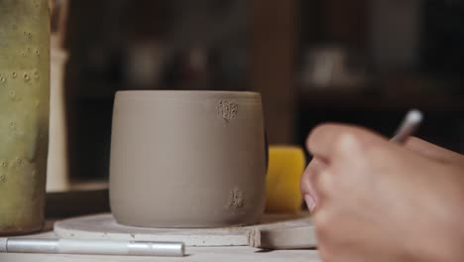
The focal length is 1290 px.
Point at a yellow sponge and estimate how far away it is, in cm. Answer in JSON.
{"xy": [285, 179], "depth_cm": 94.2}
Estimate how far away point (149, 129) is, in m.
0.79
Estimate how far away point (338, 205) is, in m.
0.64
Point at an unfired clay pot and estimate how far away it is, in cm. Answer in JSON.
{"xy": [187, 159], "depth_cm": 78.7}
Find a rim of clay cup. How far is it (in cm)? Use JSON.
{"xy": [186, 94], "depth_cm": 78.3}
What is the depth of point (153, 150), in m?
0.79
